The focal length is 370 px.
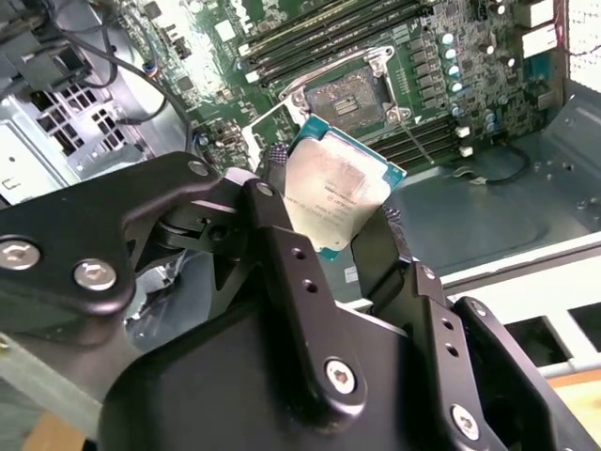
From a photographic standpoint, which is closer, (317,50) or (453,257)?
(453,257)

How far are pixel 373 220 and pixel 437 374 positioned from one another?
0.084 meters

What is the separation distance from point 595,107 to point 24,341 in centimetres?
32.9

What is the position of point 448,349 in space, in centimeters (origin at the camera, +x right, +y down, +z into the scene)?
(3.5, 2.9, 8.7)

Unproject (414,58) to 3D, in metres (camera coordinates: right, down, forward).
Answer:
(0.094, -0.134, 0.300)

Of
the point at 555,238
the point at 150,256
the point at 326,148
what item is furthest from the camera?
the point at 555,238

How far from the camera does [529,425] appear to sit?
3.24 inches

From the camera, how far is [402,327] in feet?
0.331

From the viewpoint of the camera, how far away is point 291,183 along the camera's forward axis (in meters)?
0.144

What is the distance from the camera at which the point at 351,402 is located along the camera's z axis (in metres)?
0.059

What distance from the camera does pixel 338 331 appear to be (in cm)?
7.2

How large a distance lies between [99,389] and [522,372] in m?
0.093

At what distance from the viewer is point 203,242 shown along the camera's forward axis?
0.341 ft

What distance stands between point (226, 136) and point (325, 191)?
22.7cm

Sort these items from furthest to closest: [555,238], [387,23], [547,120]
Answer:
1. [547,120]
2. [387,23]
3. [555,238]

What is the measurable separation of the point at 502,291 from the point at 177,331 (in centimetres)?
25.9

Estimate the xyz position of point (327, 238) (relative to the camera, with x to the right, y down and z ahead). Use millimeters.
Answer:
(12, 6, 158)

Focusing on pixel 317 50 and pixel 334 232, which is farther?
pixel 317 50

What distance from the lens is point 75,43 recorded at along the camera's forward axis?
0.935ft

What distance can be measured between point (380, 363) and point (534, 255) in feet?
0.663

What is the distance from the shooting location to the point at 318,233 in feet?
0.514

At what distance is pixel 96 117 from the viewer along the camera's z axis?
0.328 metres

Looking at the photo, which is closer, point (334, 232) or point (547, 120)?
point (334, 232)
